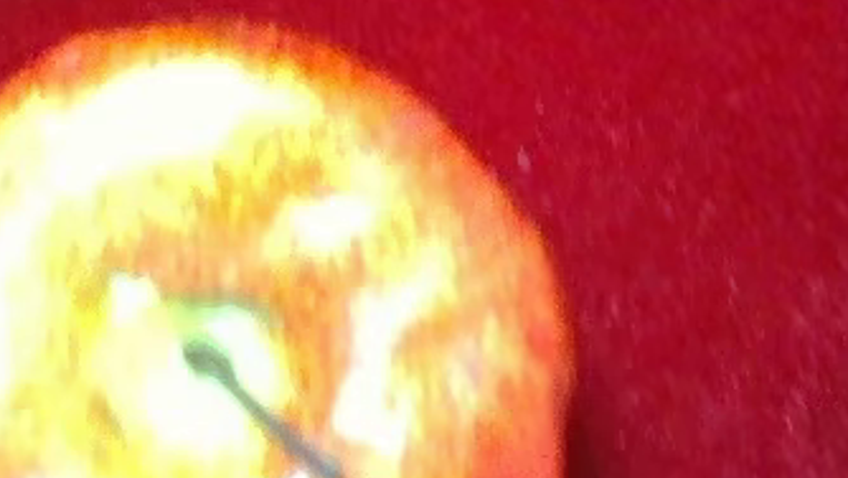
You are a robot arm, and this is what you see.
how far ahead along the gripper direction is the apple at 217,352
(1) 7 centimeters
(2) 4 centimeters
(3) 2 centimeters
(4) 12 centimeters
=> (3) 2 centimeters
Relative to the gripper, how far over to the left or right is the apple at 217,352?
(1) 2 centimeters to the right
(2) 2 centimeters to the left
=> (2) 2 centimeters to the left
